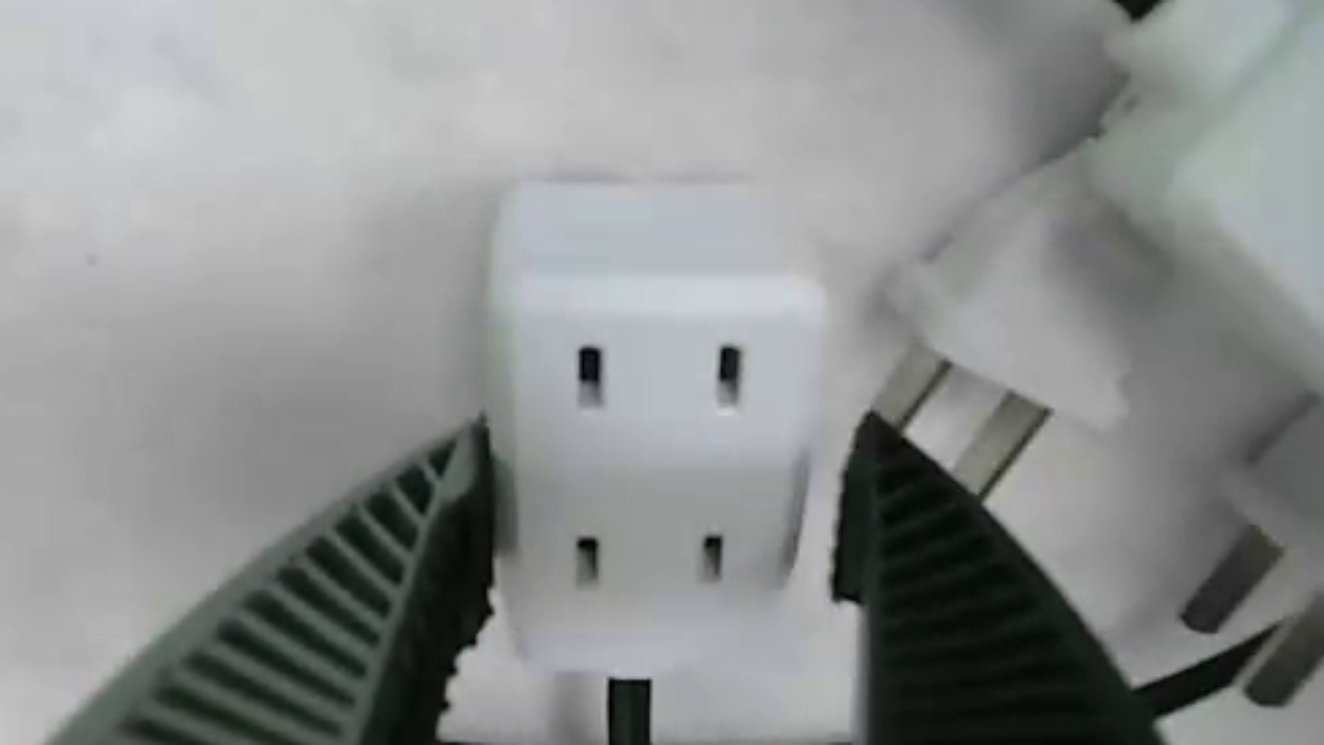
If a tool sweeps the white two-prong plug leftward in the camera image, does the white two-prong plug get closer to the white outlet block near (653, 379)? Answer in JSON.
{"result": "yes"}
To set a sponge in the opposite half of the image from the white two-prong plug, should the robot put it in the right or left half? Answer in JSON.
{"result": "left"}
